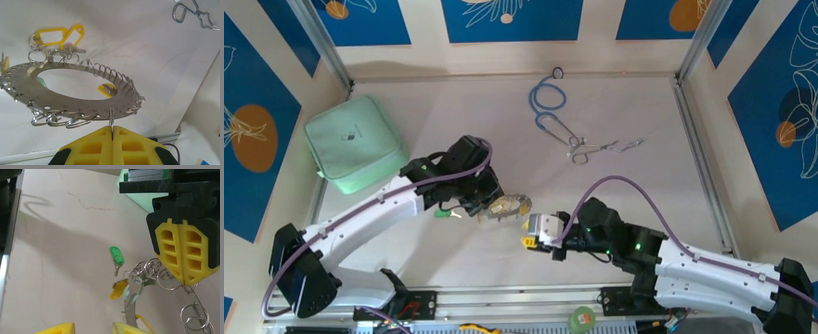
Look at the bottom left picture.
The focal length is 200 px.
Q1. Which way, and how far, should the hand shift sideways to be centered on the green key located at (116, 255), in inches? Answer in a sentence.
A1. The horizontal offset in the image from the tool tip to the green key located at (116, 255) is 1.8 in to the right.

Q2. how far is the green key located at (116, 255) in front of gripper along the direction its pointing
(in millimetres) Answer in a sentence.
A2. Moving straight along its axis, the tool tip reaches the level of the green key located at (116, 255) after 283 mm.

